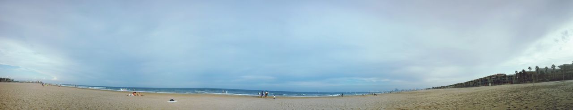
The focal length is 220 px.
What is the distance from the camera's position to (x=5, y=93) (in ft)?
103

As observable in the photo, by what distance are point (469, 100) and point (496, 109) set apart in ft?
29.7

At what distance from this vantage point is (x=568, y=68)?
5272 centimetres

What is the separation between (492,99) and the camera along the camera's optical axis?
22984mm

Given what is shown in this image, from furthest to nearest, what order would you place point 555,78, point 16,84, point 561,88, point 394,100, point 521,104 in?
point 16,84, point 555,78, point 394,100, point 561,88, point 521,104

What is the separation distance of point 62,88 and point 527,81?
458 feet

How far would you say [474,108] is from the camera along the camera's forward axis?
59.9ft

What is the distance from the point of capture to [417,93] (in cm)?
6344

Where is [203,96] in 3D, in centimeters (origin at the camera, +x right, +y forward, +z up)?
(-1850, 4847, -918)

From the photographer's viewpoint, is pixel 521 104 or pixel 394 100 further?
pixel 394 100

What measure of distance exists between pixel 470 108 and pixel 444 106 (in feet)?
9.97

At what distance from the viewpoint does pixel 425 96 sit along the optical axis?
3938cm

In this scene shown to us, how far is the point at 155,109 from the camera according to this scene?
2272cm

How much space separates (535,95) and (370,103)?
16137 mm

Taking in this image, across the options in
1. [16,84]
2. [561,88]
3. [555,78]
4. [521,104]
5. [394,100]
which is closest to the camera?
[521,104]

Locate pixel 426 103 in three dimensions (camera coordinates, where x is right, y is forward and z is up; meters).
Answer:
(16.31, 25.36, -5.64)

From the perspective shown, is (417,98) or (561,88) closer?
(561,88)

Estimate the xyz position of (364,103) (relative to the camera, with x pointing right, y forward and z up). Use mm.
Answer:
(11792, 33031, -7272)

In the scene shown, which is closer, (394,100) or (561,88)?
(561,88)

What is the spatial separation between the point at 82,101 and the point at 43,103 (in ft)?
15.9

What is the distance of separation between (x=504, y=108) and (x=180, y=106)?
3183 cm

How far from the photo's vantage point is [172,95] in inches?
1955

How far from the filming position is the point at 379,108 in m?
24.0
